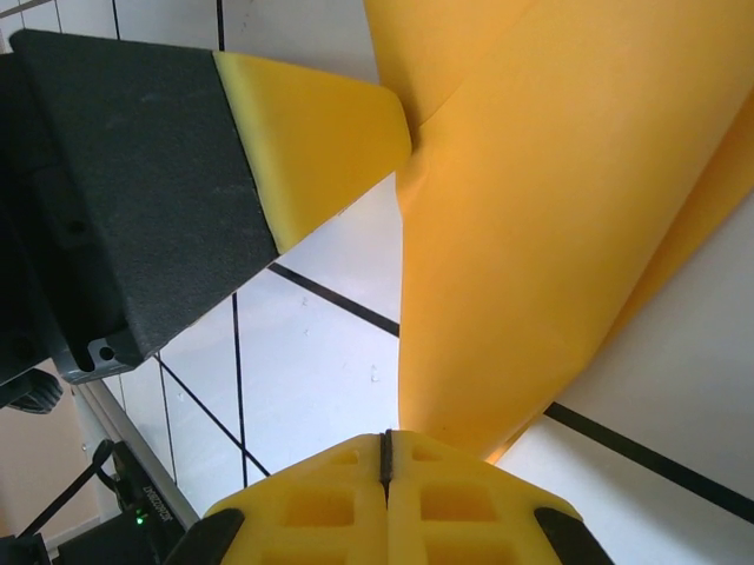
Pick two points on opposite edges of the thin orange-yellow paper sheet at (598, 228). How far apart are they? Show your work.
True size: about 6.0 cm
Endpoints: (404, 228), (714, 228)
Size in pixels = 714 - 404 = 310 px
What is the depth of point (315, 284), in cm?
14.6
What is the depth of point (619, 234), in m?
0.077
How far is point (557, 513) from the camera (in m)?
0.061
